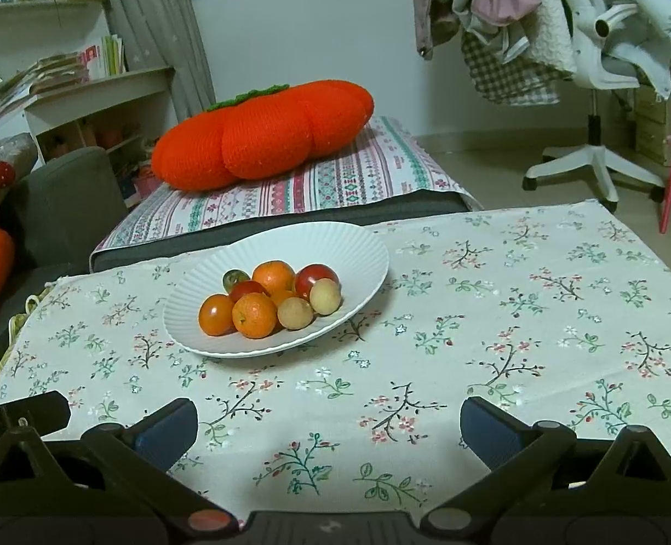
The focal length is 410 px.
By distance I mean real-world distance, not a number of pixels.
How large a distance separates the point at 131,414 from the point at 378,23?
186.1 cm

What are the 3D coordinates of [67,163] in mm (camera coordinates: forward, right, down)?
(576, -457, -198)

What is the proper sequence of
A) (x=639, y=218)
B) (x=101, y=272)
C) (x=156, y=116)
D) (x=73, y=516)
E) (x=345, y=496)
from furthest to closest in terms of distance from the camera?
(x=156, y=116), (x=639, y=218), (x=101, y=272), (x=345, y=496), (x=73, y=516)

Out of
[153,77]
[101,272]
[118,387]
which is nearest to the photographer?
[118,387]

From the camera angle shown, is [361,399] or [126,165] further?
[126,165]

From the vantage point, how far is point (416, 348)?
1.010ft

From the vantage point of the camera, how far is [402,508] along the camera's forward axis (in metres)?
0.193

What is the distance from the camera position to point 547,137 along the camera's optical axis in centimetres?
172.9

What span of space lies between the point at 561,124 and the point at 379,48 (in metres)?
0.945

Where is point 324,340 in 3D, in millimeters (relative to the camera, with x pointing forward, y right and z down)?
(337, -9, 56)

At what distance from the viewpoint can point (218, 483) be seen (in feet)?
0.742

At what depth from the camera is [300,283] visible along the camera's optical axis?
34.2cm

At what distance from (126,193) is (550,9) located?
171.6 centimetres

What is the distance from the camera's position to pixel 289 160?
527mm

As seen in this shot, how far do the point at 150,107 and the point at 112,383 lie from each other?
6.015 ft

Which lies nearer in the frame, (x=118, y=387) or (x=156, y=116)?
(x=118, y=387)

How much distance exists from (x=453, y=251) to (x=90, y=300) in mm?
447

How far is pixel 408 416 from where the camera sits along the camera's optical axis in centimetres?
25.0

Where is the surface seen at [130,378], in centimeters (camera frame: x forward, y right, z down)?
(33.1, -18.8, 9.4)

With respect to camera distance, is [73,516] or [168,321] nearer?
[73,516]

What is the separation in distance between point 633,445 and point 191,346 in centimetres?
29.0

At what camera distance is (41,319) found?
0.428 meters

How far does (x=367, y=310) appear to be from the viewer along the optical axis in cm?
36.2
